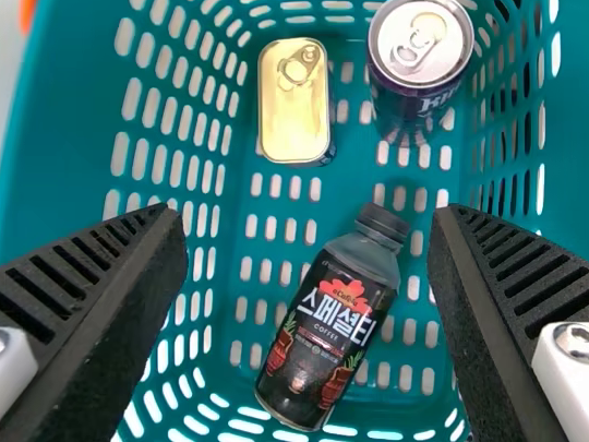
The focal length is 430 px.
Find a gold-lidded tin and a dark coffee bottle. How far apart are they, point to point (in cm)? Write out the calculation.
Gold-lidded tin: at (295, 103), depth ≈ 33.3 cm
Dark coffee bottle: at (332, 327), depth ≈ 29.1 cm
Difference across the image ≈ 16.4 cm
Depth difference = 33.3 - 29.1 = 4.2 cm
Total distance = √(difference across the image² + depth difference²) = √(16.4² + 4.2²) = 16.9 cm
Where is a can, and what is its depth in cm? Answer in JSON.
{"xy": [421, 43], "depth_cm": 22.4}
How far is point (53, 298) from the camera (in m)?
0.079
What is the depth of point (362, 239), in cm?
31.4
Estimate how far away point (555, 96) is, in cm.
20.4
